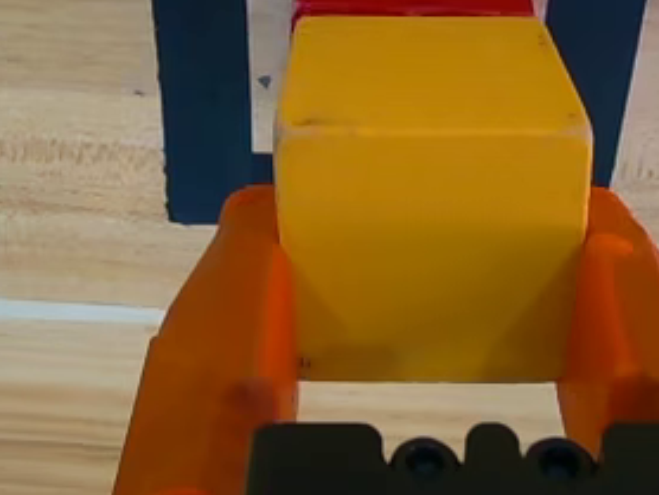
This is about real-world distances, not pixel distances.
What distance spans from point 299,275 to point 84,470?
174 millimetres

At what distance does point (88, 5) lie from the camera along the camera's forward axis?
0.636ft

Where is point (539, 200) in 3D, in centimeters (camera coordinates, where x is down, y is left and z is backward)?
(-0.6, -2.7, -12.0)

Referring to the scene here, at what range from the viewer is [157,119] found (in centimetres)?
20.8

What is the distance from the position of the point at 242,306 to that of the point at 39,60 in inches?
4.45

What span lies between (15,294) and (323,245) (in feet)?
0.46

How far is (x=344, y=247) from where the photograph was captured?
0.410 ft

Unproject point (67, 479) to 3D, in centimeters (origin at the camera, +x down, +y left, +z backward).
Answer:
(6.7, 7.6, -28.1)

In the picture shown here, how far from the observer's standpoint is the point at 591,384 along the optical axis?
11.4 cm

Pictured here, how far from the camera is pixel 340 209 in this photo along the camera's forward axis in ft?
0.40

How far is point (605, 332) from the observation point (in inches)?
4.36

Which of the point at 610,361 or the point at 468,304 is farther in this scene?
the point at 468,304

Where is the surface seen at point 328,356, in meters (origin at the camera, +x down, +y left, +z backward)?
(0.015, 0.000, -0.135)

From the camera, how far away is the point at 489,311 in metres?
0.13

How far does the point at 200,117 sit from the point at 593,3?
0.09 meters

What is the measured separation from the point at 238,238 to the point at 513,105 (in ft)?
0.13

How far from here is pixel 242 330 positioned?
0.363 ft

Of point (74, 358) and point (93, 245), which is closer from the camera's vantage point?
point (93, 245)

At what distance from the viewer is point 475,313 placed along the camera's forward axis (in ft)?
0.42

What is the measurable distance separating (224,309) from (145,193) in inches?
4.39

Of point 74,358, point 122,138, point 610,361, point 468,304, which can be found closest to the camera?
point 610,361

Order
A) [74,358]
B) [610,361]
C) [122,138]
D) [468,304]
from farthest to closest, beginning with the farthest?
[74,358] → [122,138] → [468,304] → [610,361]

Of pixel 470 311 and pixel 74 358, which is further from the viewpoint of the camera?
pixel 74 358
